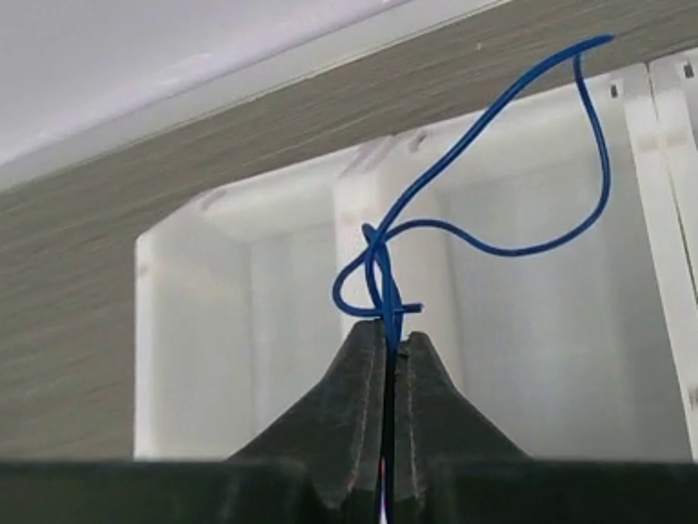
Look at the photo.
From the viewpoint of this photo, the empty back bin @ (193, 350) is 35.4 cm away.
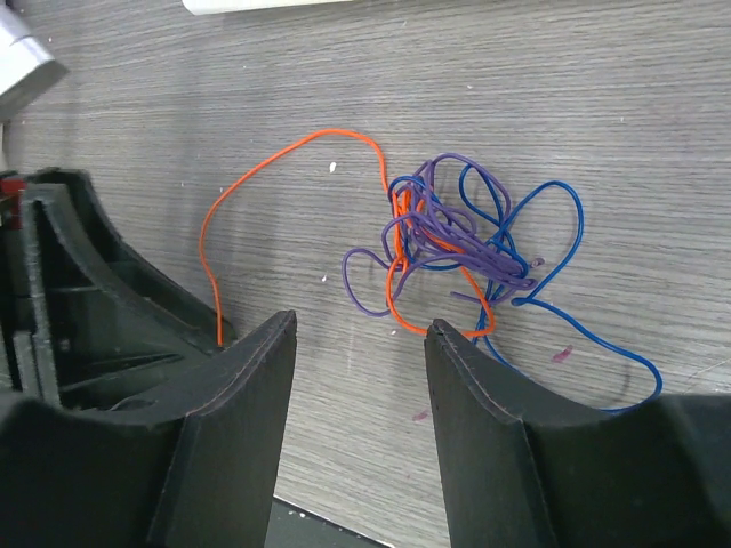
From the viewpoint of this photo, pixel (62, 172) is 20.6 cm away.
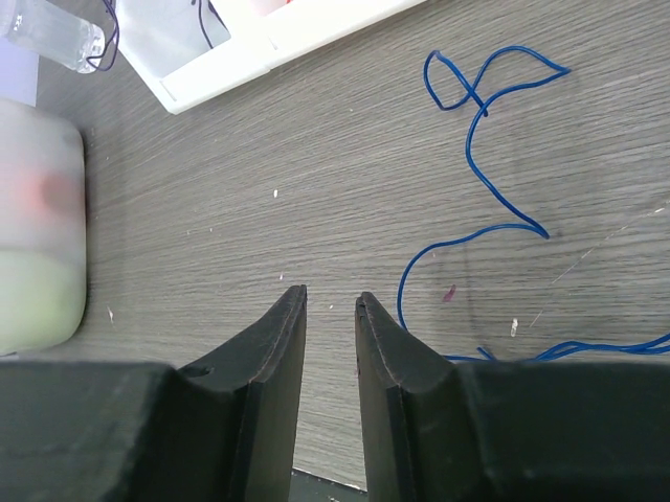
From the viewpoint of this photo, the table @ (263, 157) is 31.3 cm away.
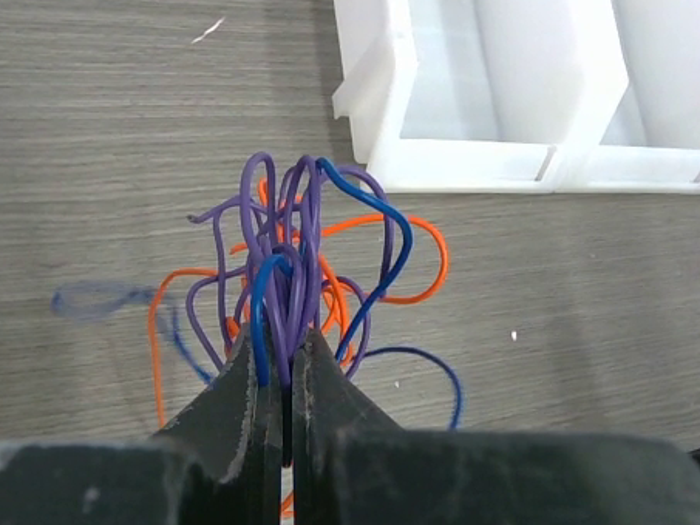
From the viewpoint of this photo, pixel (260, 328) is 12.3 cm away.
